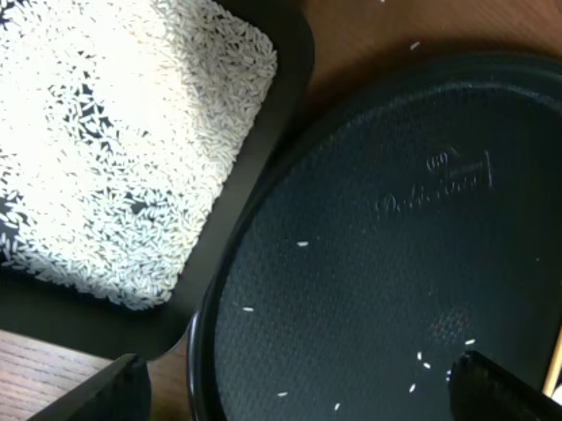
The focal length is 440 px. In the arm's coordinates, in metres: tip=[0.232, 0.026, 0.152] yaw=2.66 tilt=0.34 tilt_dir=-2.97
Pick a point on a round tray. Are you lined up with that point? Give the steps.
Round tray: at (408, 274)
Going straight down, the gripper lands at: (224, 213)
Error right in the picture: about 0.118 m
Error up in the picture: about -0.048 m
Picture right, in the arm's axes = (cos(yaw), sin(yaw)) = (cos(2.66), sin(2.66)) = (-0.886, 0.463)
Picture up, in the arm's axes = (-sin(yaw), cos(yaw)) = (-0.463, -0.886)
Move = error right * picture right + error up * picture up = 0.118 * (-0.886, 0.463) + (-0.048) * (-0.463, -0.886) = (-0.082, 0.097) m
Goal = tip + move = (0.232, 0.026) + (-0.082, 0.097) = (0.150, 0.123) m
Distance to move = sqrt((-0.082)^2 + 0.097^2) = 0.127 m
Lined up (within 0.02 m)? 0.127 >= 0.02, so no
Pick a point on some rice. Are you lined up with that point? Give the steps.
Rice: at (97, 126)
Going straight down, the gripper lands at: (224, 213)
Error right in the picture: about -0.060 m
Error up in the picture: about 0.048 m
Picture right, in the arm's axes = (cos(yaw), sin(yaw)) = (cos(2.66), sin(2.66)) = (-0.886, 0.463)
Picture up, in the arm's axes = (-sin(yaw), cos(yaw)) = (-0.463, -0.886)
Move = error right * picture right + error up * picture up = -0.060 * (-0.886, 0.463) + 0.048 * (-0.463, -0.886) = (0.031, -0.070) m
Goal = tip + move = (0.232, 0.026) + (0.031, -0.070) = (0.263, -0.044) m
Distance to move = sqrt(0.031^2 + (-0.070)^2) = 0.077 m
Lined up (within 0.02 m)? 0.077 >= 0.02, so no
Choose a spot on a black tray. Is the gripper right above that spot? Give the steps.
Black tray: at (287, 70)
Going straight down, the gripper lands at: (224, 213)
Error right in the picture: about 0.036 m
Error up in the picture: about 0.076 m
Picture right, in the arm's axes = (cos(yaw), sin(yaw)) = (cos(2.66), sin(2.66)) = (-0.886, 0.463)
Picture up, in the arm's axes = (-sin(yaw), cos(yaw)) = (-0.463, -0.886)
Move = error right * picture right + error up * picture up = 0.036 * (-0.886, 0.463) + 0.076 * (-0.463, -0.886) = (-0.067, -0.051) m
Goal = tip + move = (0.232, 0.026) + (-0.067, -0.051) = (0.165, -0.025) m
Distance to move = sqrt((-0.067)^2 + (-0.051)^2) = 0.084 m
Lined up (within 0.02 m)? 0.084 >= 0.02, so no
